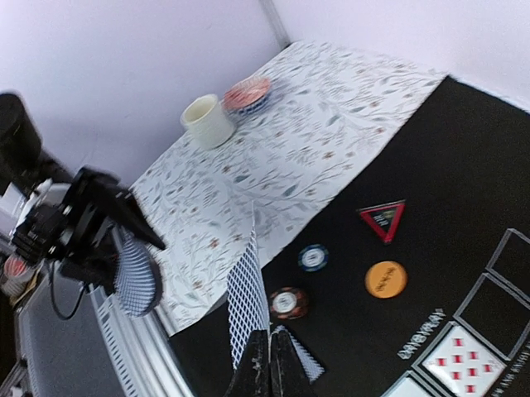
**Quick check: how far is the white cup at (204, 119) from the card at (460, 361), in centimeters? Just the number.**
59.4

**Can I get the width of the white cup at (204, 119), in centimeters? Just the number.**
8.6

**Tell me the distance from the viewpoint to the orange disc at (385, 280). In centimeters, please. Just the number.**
32.6

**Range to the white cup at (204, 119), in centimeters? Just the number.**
56.0

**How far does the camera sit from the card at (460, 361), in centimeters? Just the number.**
23.2

